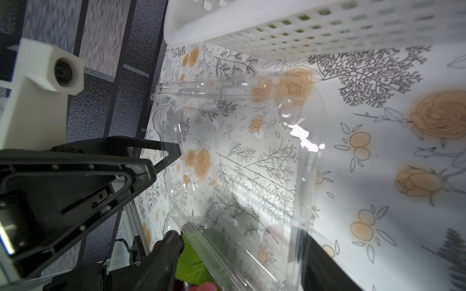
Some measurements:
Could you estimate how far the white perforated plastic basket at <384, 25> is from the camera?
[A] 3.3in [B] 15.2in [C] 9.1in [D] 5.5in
[A]
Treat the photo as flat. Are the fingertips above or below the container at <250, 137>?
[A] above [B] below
[B]
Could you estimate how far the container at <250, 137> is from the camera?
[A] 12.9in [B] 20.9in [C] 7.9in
[C]
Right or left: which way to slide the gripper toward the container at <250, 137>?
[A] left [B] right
[B]
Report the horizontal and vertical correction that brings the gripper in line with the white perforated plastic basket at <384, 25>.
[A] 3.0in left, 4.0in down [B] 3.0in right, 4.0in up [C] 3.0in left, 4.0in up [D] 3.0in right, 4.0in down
[B]
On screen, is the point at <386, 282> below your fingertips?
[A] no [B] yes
[B]
